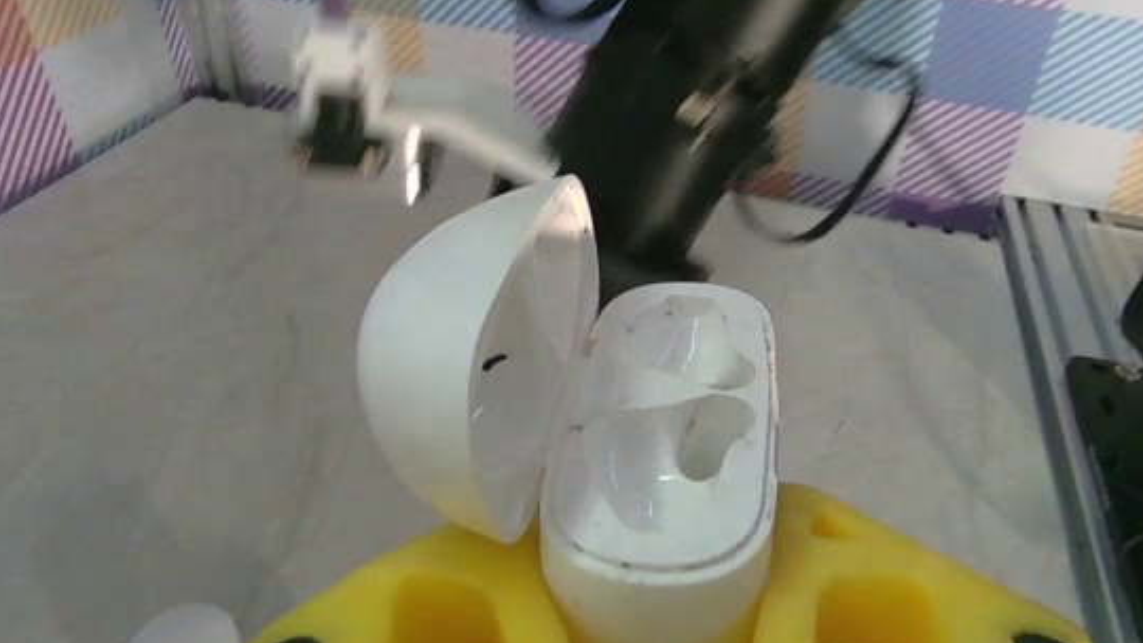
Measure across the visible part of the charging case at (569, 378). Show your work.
Physical span ~ 4.2 cm
Edge pixels: (440, 228), (759, 599)
Span in the image = sqrt((759 - 440)**2 + (599 - 228)**2) = 489 px
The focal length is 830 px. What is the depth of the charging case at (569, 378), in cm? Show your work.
Depth = focal length * physical span / span in the image = 830 * 4.2 / 489 = 7.1 cm
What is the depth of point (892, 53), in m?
0.672
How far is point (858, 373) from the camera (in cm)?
51.3
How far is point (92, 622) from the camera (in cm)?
34.6
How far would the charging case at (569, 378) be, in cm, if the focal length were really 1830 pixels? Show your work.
Depth = focal length * physical span / span in the image = 1830 * 4.2 / 489 = 15.7 cm
